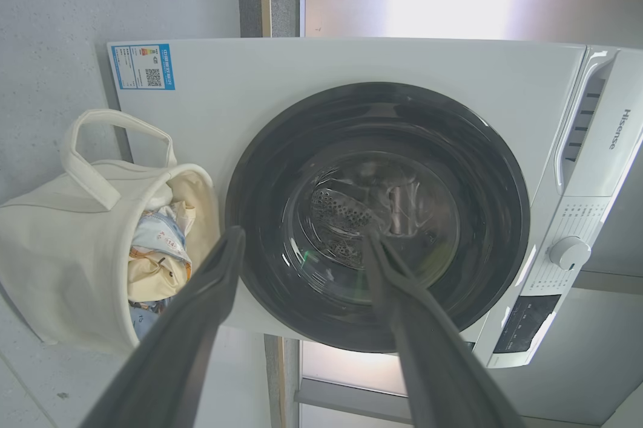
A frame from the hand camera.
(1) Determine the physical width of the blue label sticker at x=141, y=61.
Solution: 6.7 cm
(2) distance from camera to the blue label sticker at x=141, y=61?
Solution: 47.1 cm
